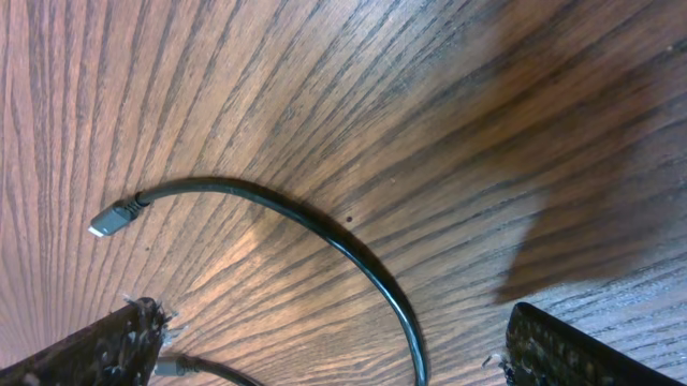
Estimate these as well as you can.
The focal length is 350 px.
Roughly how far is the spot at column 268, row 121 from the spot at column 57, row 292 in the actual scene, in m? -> 0.257 m
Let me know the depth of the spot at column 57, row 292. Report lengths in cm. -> 25.5 cm
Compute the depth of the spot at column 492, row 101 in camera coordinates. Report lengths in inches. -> 3.1 in
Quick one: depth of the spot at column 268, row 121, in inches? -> 4.2 in
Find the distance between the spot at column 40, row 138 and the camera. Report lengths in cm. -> 16.5 cm
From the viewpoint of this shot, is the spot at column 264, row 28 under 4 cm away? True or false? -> False
